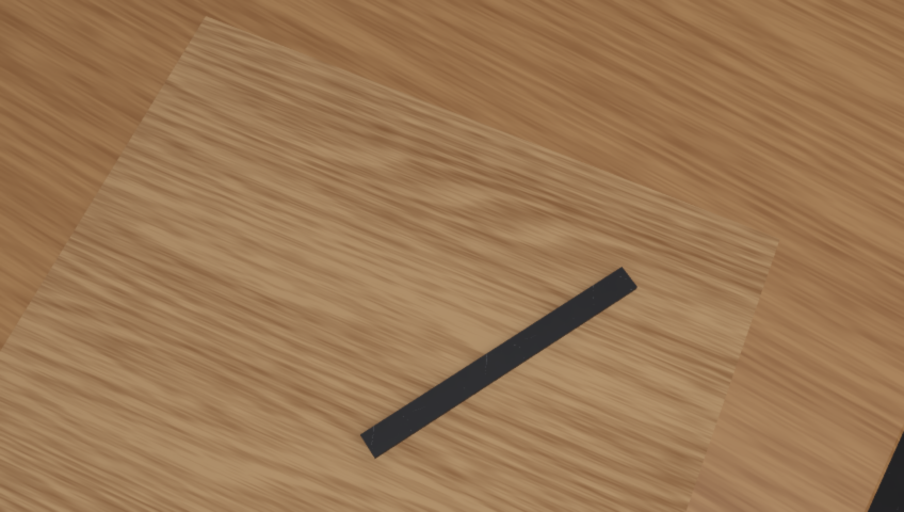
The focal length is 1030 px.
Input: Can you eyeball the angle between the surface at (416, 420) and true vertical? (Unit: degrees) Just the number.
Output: 89
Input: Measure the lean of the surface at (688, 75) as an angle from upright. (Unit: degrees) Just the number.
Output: 90
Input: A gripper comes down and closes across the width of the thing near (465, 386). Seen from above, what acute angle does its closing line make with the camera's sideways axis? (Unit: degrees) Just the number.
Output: 55
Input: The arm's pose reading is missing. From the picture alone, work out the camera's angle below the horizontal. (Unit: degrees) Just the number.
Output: 69
